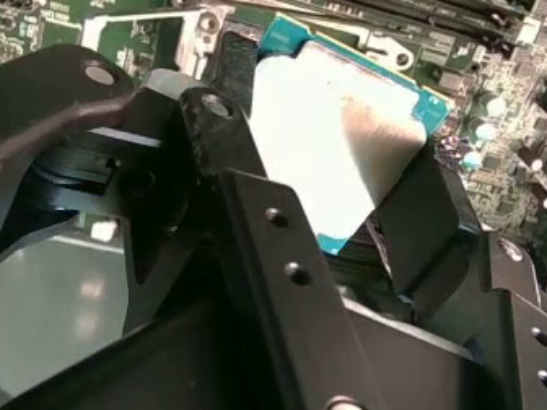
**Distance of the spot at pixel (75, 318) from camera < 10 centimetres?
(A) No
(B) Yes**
A

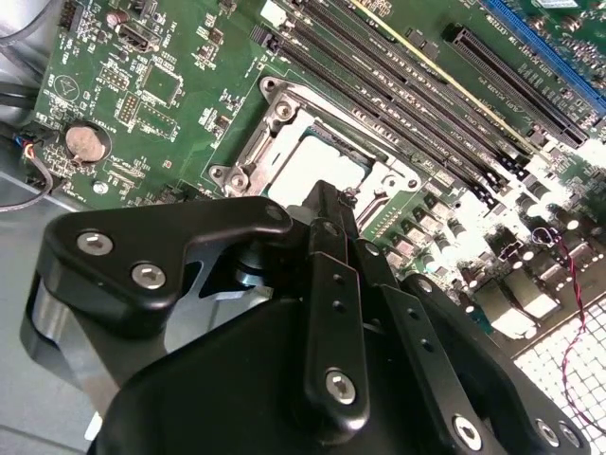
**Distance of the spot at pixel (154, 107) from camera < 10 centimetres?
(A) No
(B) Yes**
A

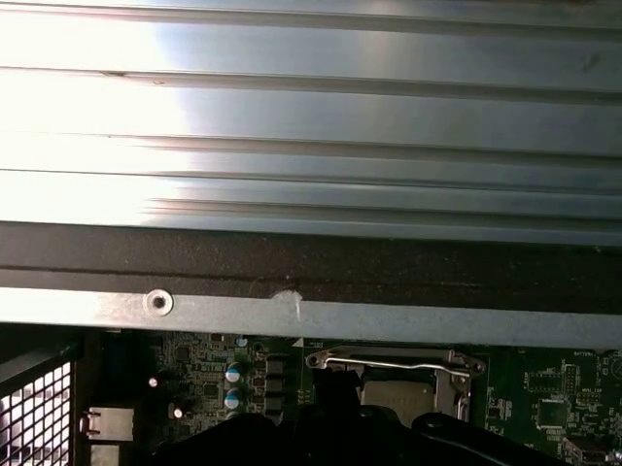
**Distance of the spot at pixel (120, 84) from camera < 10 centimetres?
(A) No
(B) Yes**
A

